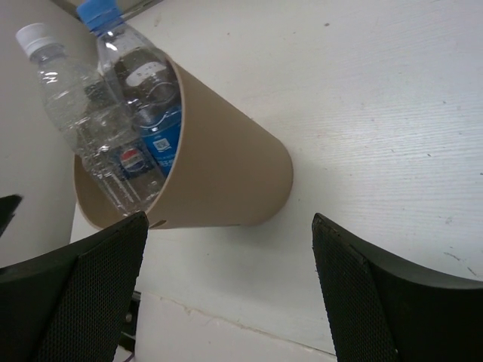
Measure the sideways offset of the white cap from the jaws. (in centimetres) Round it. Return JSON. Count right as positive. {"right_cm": -18}
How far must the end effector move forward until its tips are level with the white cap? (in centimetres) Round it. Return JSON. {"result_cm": 18}
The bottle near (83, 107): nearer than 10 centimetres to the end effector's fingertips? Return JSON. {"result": false}
